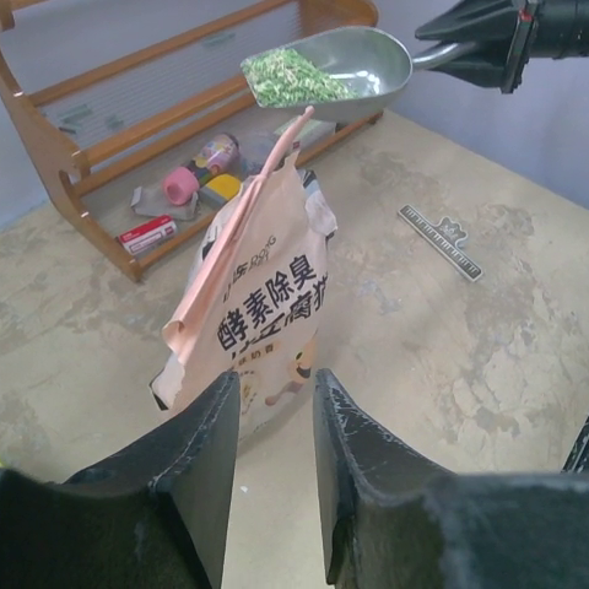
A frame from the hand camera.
Query: How far to the side of the end effector does the bag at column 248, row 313 lie?
Options: 1.1 in to the right | 1.1 in to the left
Result: 1.1 in to the left
Query: In the left-right direction, how far is the silver scoop from the fingers?
Options: 2.4 in to the left | 2.4 in to the right
Result: 2.4 in to the right
Query: How much farther forward along the gripper's axis is the bag than the fingertips?
Options: 5.3 in | 9.6 in
Result: 5.3 in
Query: gripper pushed 30 in where it points... still short of the silver scoop?
Options: Yes | No
Result: No
